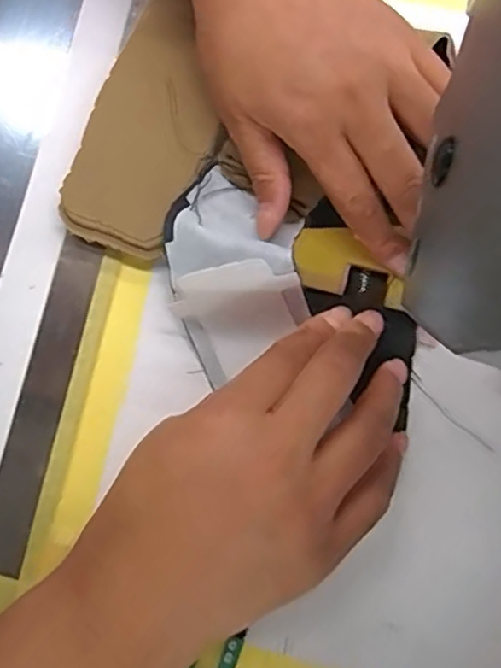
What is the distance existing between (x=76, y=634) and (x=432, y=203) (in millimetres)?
184

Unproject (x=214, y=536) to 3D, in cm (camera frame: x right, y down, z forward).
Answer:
(-1.3, 6.9, 22.9)

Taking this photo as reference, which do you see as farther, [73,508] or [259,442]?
[73,508]

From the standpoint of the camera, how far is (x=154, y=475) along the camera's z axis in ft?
0.784

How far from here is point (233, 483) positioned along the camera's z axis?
231mm

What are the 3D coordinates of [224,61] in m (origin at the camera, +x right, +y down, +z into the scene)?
(-0.011, -0.120, 0.262)

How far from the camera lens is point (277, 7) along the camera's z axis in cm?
24.8

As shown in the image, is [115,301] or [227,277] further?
[115,301]

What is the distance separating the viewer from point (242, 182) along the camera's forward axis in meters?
0.292

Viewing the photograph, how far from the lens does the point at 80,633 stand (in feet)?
0.737

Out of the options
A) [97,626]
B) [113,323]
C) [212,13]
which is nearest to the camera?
[97,626]

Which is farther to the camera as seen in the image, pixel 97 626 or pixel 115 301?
pixel 115 301

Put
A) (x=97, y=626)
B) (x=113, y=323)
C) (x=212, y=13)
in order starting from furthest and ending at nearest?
(x=113, y=323)
(x=212, y=13)
(x=97, y=626)

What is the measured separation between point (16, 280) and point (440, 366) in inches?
7.93

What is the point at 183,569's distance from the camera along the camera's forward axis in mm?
227

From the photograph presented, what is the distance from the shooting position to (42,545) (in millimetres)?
278

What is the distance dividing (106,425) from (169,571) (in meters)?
0.078

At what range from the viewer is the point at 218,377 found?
0.952 ft

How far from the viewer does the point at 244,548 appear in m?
0.228

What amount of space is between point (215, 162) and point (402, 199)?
88mm

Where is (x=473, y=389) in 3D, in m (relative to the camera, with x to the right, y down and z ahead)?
(0.100, 0.023, 0.303)

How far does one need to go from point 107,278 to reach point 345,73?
140mm

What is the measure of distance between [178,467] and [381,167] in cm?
14.5
